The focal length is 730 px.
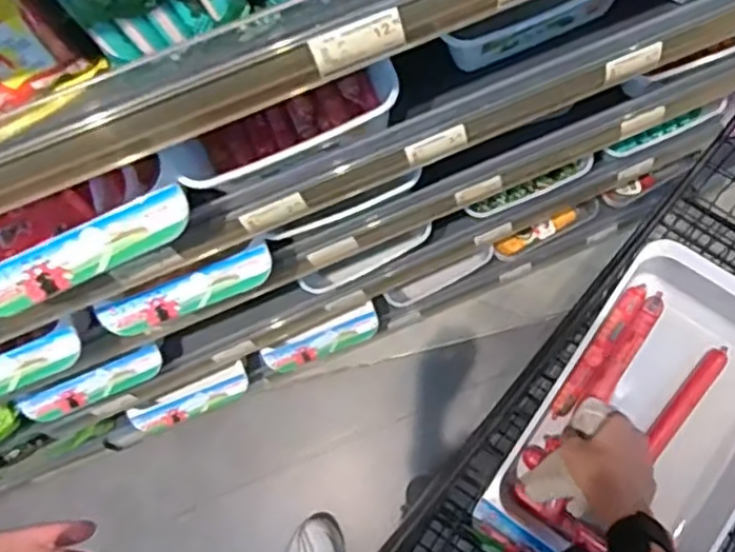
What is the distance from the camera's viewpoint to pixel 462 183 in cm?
93.2

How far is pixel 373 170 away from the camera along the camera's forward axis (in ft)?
2.489

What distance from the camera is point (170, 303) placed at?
91.7 centimetres

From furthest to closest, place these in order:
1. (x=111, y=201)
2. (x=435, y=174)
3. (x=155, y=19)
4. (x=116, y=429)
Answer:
(x=116, y=429)
(x=435, y=174)
(x=111, y=201)
(x=155, y=19)

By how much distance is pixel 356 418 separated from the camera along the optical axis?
63.06 inches

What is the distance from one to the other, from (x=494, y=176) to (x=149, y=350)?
583mm

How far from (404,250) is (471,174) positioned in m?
0.230

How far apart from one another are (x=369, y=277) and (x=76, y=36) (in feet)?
2.335

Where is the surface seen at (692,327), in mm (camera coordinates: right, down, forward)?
(367, 57, 774)

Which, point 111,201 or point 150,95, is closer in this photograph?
point 150,95

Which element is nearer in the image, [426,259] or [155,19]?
[155,19]

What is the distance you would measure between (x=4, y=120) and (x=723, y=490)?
0.734 metres

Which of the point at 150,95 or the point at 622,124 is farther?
the point at 622,124

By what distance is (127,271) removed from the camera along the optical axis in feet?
2.547

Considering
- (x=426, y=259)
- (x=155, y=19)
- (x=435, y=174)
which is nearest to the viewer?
(x=155, y=19)

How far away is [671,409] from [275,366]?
787 millimetres

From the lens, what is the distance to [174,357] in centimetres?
120.6

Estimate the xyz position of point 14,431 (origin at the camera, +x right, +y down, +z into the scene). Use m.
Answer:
(-0.540, 0.239, 1.242)

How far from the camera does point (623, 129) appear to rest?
0.953 meters

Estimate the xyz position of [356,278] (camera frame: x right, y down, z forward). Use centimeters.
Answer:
(-0.9, 0.1, 114.4)

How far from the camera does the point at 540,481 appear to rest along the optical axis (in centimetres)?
70.9

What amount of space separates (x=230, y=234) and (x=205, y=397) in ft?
2.225

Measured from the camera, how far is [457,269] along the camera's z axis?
131.6cm
